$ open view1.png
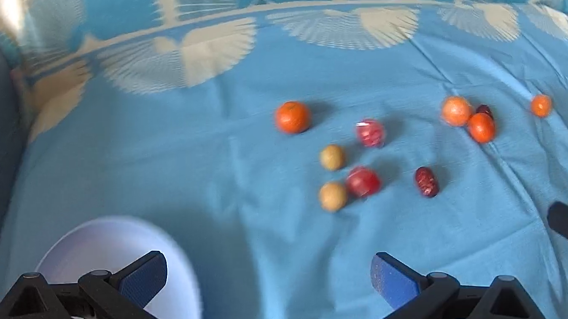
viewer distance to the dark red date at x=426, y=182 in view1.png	11.3 inches
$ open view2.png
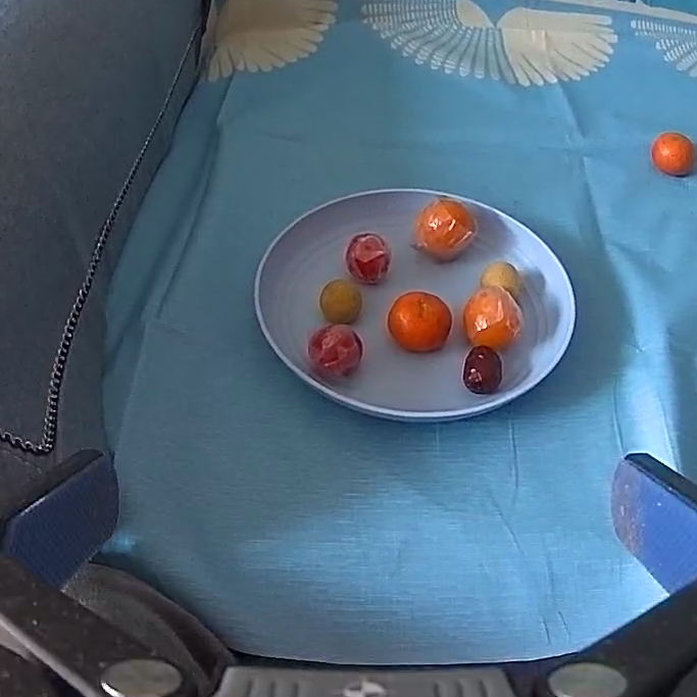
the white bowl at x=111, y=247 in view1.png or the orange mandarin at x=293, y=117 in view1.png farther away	The orange mandarin
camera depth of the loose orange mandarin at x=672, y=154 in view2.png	23.4 inches
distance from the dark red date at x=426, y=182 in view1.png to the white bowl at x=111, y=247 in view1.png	12.6 inches
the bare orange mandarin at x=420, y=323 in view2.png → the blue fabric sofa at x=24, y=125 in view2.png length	10.2 inches
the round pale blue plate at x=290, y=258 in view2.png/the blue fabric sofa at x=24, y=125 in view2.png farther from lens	The round pale blue plate
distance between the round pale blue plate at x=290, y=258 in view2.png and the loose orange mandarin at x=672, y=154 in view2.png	13.1 inches
